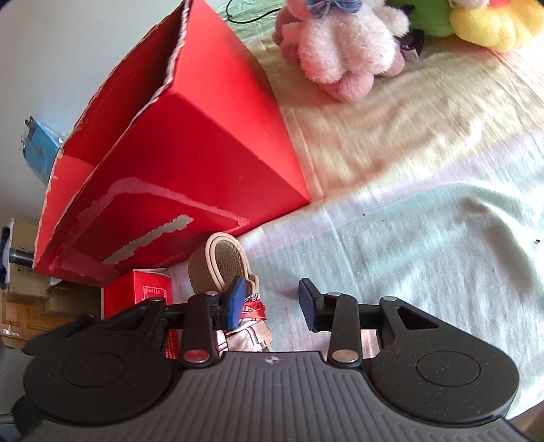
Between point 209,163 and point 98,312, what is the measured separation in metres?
1.333

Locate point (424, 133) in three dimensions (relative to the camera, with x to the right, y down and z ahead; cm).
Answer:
(10.7, -6.2, 14.8)

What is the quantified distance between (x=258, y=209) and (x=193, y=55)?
107 millimetres

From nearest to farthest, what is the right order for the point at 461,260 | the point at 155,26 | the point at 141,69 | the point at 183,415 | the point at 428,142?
the point at 183,415 → the point at 461,260 → the point at 428,142 → the point at 155,26 → the point at 141,69

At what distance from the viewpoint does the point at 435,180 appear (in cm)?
13.7

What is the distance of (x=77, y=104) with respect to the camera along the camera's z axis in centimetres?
58.0

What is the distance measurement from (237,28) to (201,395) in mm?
489

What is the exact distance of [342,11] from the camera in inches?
4.81

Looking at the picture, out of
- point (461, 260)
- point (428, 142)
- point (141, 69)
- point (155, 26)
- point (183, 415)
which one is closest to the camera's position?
point (183, 415)

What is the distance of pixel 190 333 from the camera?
65 millimetres

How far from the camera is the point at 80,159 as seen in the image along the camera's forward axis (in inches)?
11.70

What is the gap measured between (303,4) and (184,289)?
263mm

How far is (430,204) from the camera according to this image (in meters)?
0.136

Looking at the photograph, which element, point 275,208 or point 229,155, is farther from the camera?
point 275,208

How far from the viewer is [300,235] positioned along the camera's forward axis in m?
0.178

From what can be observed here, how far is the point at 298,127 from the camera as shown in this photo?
0.208 m

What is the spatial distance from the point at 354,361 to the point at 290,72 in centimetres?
26.4

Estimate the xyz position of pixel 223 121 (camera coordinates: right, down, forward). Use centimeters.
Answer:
(-2.2, -4.4, 10.6)

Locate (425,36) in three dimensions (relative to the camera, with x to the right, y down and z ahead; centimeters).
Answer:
(14.6, -17.6, 16.1)

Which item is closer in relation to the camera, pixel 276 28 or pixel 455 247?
pixel 455 247

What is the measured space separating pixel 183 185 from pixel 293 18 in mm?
197

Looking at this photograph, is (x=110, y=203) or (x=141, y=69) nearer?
(x=110, y=203)

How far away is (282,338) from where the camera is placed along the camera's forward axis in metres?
0.161
